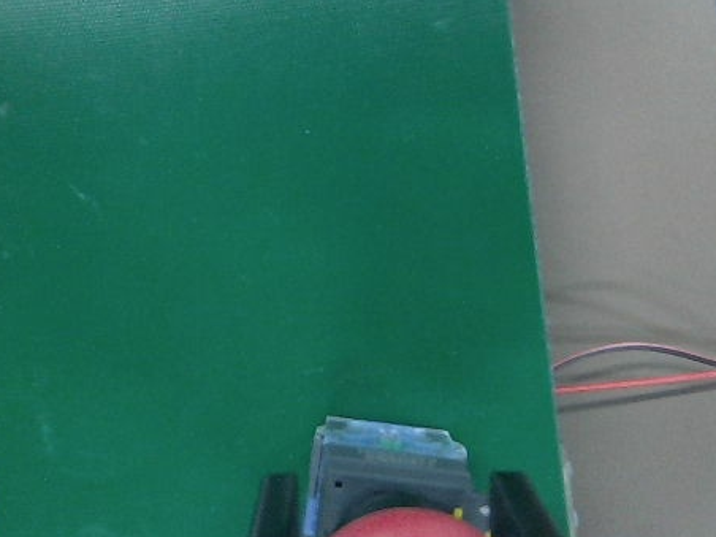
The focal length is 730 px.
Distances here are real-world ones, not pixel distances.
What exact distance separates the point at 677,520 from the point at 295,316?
176 millimetres

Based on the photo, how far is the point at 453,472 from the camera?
174 mm

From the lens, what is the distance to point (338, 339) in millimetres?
188

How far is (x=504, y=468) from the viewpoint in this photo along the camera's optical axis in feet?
0.63

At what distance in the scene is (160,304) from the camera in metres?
0.18

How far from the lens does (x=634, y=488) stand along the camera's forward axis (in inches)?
10.65

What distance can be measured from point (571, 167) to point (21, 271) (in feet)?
0.60

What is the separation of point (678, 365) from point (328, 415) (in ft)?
0.48

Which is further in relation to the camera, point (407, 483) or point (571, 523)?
point (571, 523)

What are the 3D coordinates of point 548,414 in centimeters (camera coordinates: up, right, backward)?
(-3.8, 4.9, -19.1)

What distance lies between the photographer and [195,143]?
18.3cm

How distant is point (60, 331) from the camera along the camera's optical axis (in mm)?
184

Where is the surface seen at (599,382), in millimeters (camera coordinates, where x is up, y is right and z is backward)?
(-41, 87, -267)

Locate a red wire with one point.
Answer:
[672,379]

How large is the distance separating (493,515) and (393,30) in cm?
11.6

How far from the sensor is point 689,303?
266 mm

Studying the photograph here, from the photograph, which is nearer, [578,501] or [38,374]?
[38,374]

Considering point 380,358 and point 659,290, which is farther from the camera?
point 659,290
